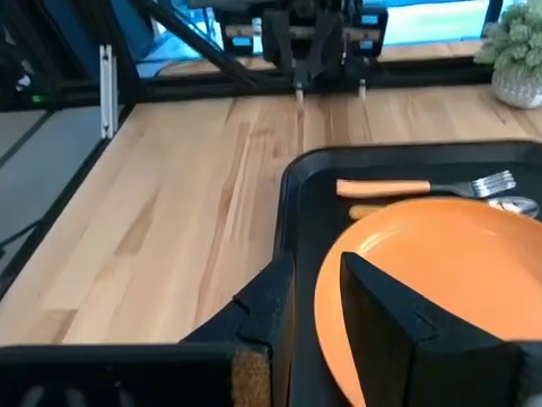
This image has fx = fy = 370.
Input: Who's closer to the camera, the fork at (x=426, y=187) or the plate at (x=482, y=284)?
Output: The plate.
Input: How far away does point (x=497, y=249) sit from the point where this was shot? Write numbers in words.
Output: Thirty-six centimetres.
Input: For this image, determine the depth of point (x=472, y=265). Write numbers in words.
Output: Thirty-six centimetres.
